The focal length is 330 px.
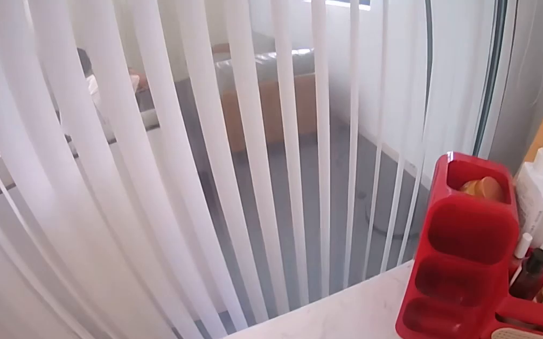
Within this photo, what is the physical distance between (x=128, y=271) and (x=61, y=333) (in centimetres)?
34.1

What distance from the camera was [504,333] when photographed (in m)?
0.315

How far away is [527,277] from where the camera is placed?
290 millimetres

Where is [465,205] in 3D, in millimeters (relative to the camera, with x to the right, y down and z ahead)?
(228, 33, 341)

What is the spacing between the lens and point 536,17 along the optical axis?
78.4cm

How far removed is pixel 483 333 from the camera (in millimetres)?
341

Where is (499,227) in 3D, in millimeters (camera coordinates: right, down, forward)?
(273, 56, 324)

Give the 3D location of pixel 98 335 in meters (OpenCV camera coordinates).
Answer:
(-0.593, 0.514, 0.886)

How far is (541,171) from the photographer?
0.326 meters

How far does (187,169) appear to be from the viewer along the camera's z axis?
71.0 cm

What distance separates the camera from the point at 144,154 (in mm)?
638

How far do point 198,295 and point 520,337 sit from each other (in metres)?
0.823

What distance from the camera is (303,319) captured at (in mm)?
501

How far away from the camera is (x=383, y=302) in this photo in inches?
20.09
